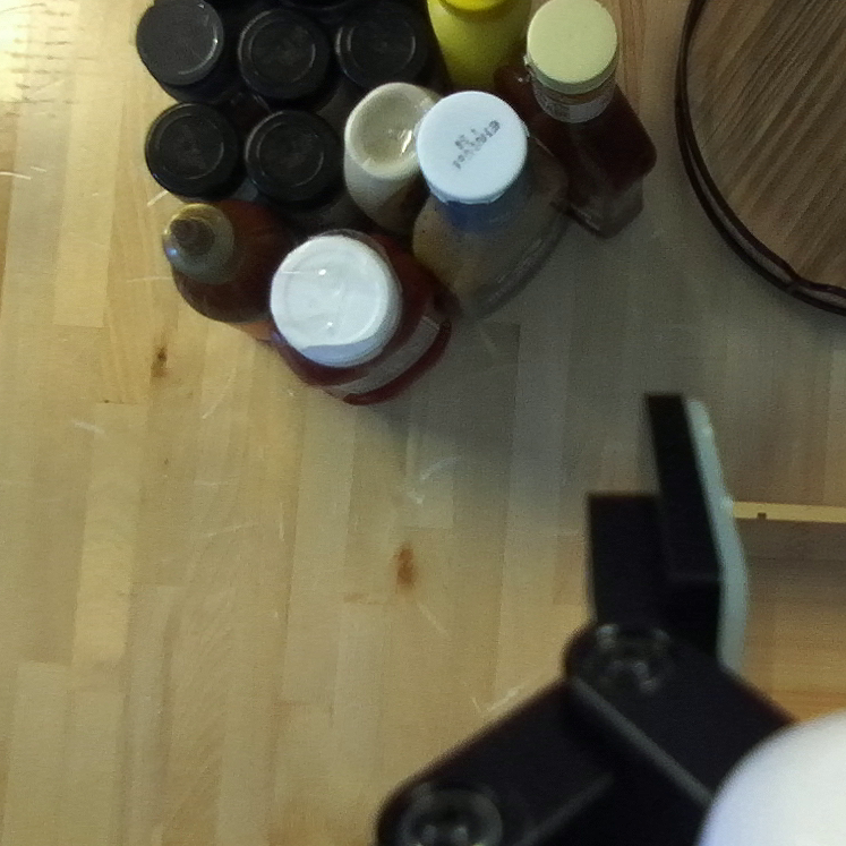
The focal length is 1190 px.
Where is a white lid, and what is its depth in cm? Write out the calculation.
Location: (333, 289)
Opposite edges: (285, 257), (387, 344)
Span in the image = √((387 - 285)² + (344 - 257)²) = 134 px
Actual span ≈ 5.5 cm
Depth = focal length × actual span / span in the image = 1190 × 5.5 / 134 = 48.8 cm
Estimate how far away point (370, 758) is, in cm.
63.2
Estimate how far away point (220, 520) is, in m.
0.639
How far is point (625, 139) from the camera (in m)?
0.519
